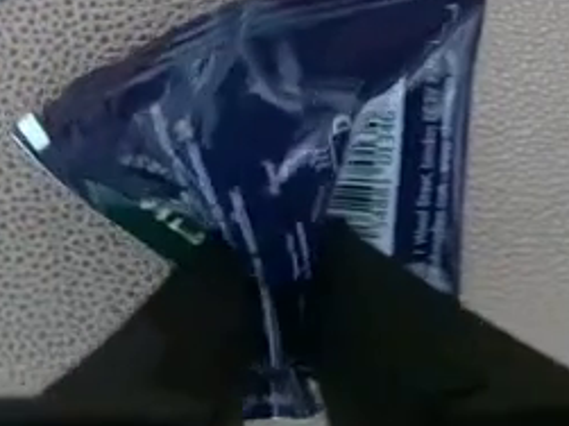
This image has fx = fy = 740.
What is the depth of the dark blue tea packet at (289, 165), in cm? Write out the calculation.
Actual size ≈ 4.7 cm
Edges: (174, 261), (482, 7)
Size in the image = √((482 − 174)² + (261 − 7)²) = 399 px
Distance = focal length × actual size / size in the image = 740 × 4.7 / 399 = 8.7 cm
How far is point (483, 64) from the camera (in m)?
0.100
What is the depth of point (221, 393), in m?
0.063
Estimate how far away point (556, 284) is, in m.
0.107
